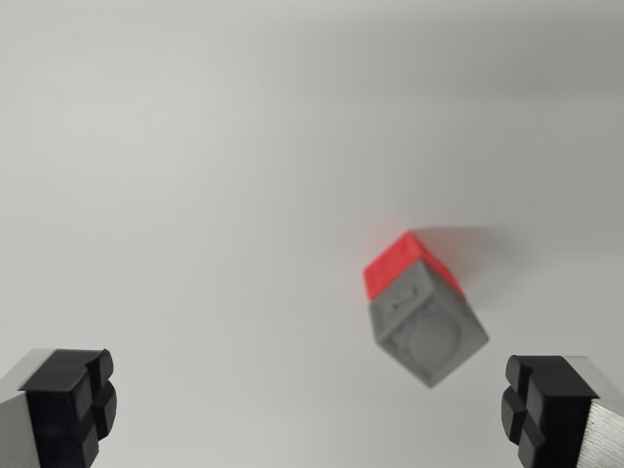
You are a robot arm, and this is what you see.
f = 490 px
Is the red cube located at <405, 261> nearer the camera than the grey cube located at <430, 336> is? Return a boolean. False
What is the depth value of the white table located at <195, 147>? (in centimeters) 39.6 centimeters, roughly.
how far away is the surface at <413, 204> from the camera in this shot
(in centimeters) The camera is 41.0 centimeters from the surface at <413, 204>.
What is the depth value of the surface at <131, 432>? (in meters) It's roughly 0.486 meters from the lens.
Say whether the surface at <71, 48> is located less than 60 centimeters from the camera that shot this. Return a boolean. True
